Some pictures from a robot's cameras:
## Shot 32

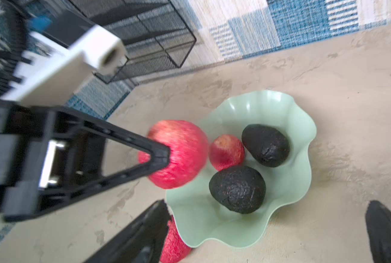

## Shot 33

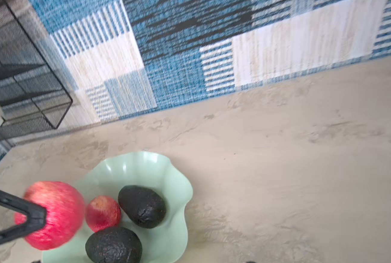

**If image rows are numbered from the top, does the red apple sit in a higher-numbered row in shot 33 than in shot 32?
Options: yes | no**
yes

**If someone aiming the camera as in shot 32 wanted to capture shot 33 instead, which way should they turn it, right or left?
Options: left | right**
right

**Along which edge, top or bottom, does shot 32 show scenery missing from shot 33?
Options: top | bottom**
bottom

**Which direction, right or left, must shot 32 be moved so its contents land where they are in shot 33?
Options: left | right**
left

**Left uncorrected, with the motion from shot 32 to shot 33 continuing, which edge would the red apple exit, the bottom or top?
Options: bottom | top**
bottom

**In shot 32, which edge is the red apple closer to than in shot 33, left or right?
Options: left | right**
right

